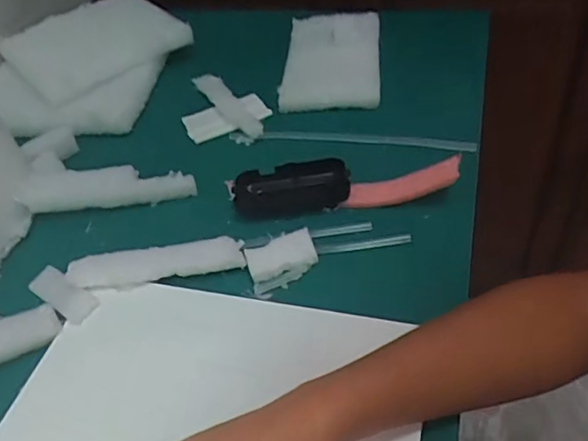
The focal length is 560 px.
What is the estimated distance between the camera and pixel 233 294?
1.572 feet

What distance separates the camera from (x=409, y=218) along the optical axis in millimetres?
517

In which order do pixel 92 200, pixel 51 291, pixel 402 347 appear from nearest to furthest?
pixel 402 347 < pixel 51 291 < pixel 92 200

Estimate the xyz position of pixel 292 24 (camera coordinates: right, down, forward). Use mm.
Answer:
(-2, -272, 781)

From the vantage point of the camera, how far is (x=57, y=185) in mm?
575

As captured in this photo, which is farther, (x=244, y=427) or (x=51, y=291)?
(x=51, y=291)

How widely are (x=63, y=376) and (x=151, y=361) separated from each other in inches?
2.81

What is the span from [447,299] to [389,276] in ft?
0.18

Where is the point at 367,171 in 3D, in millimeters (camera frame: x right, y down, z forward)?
(82, -55, 634)

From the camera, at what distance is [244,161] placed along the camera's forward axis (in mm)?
610

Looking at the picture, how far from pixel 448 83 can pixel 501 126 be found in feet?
0.60

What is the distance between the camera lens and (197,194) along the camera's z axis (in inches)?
22.92

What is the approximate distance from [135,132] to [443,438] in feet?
1.58

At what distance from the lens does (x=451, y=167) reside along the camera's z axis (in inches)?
19.83

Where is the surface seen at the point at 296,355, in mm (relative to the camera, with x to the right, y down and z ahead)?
(2, 103, 432)

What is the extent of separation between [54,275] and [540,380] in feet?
1.34

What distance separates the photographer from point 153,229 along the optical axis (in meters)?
0.57

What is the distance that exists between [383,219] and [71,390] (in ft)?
0.98

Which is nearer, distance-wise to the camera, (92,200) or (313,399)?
(313,399)

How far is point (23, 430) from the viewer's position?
16.39 inches

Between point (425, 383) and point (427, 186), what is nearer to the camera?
point (425, 383)

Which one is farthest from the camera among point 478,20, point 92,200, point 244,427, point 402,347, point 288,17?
point 478,20

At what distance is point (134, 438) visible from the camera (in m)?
0.40
